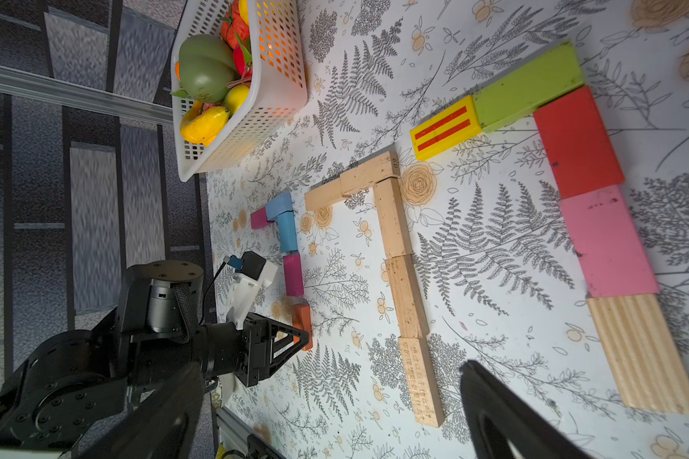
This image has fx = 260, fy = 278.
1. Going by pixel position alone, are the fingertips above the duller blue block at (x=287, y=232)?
no
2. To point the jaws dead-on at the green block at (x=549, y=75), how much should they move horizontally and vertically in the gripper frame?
right by 0.148 meters; up by 0.095 meters
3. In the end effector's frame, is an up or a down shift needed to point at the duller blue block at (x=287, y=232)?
down
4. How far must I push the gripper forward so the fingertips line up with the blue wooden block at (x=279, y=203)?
0.336 meters
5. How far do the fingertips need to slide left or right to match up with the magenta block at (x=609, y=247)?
right by 0.169 meters
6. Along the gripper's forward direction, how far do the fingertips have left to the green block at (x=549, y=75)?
0.140 meters
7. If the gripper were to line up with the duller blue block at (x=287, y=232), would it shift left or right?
left
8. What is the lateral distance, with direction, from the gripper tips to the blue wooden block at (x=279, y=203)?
left by 0.083 meters
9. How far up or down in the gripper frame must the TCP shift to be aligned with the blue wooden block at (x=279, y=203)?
down by 0.071 meters
